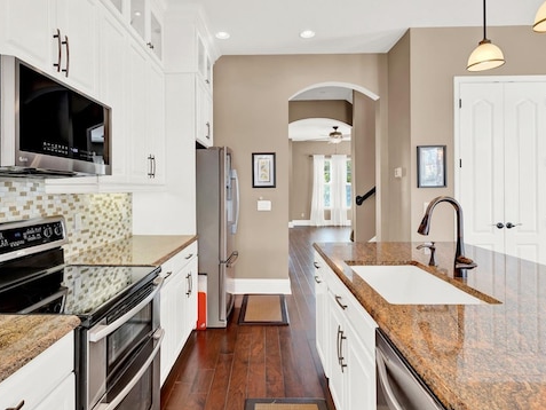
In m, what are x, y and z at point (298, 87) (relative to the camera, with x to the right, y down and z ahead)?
(0.31, -1.47, 4.20)

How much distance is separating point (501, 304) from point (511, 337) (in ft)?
0.98

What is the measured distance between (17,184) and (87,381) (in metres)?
1.07

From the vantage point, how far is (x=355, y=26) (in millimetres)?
3452

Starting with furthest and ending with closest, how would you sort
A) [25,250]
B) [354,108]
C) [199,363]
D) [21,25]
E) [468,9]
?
[354,108] > [468,9] > [199,363] > [25,250] > [21,25]

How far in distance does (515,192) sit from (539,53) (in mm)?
1482

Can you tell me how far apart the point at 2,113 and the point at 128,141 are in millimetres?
1165

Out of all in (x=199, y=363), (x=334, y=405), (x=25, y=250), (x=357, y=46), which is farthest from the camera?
(x=357, y=46)

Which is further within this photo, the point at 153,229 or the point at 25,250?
the point at 153,229

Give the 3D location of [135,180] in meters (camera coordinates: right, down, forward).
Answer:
(-0.96, -0.17, 2.33)

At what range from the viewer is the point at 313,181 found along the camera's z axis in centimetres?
1156

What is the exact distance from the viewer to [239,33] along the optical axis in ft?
11.6

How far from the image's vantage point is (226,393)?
87.8 inches

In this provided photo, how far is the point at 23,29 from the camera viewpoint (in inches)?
47.5

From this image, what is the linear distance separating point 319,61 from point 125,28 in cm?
267

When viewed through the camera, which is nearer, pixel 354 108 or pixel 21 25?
pixel 21 25

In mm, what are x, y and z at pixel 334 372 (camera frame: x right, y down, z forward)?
(327, 893, 1877)

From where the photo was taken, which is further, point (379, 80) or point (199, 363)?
point (379, 80)

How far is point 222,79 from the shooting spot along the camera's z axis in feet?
13.6

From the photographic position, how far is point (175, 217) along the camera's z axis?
3.04 m

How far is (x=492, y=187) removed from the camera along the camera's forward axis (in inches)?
141

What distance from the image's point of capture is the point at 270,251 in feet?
14.0

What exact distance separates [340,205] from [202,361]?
9538mm
